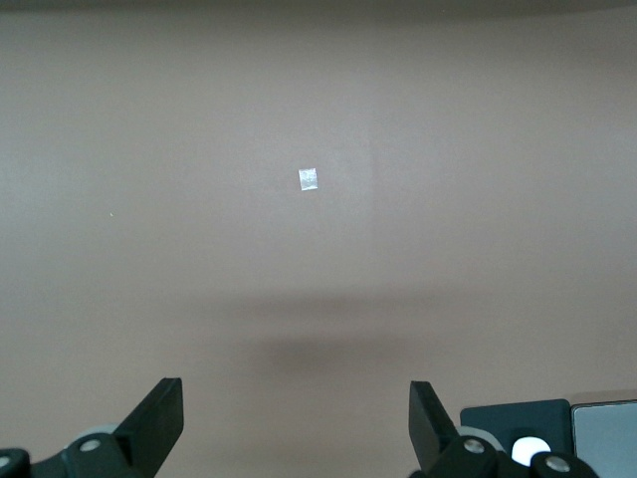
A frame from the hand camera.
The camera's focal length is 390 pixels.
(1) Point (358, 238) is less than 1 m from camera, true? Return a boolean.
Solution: true
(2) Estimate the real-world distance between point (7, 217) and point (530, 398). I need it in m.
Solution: 0.825 m
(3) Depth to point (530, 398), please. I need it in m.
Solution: 0.570 m
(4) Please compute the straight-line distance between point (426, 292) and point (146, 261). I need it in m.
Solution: 0.414 m
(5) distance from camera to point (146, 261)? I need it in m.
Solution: 0.569 m
